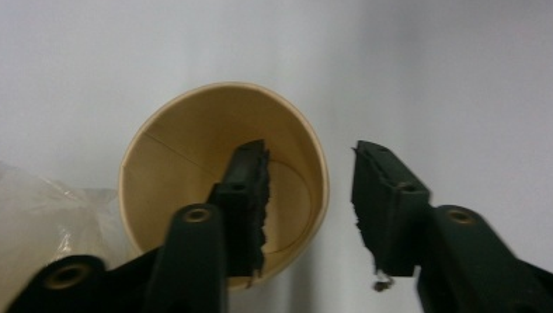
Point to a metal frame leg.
Not in frame.
